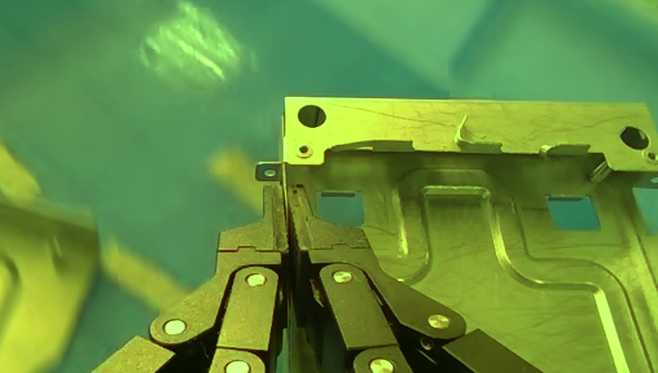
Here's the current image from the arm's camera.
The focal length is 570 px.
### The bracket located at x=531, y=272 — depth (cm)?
17.2 centimetres

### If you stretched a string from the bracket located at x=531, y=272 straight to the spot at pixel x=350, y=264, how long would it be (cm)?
7.4 centimetres

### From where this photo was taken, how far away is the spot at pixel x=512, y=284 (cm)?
17.1 centimetres

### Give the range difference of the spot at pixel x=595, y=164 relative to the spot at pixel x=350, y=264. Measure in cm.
6.2 centimetres

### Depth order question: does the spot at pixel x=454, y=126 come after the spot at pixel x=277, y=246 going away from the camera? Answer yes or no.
yes

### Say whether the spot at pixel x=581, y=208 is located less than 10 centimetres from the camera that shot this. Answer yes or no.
no

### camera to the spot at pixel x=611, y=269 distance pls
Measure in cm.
17.5 centimetres

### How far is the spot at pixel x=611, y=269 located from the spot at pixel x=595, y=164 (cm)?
3.3 centimetres

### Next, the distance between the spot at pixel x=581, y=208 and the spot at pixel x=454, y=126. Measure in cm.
4.9 centimetres

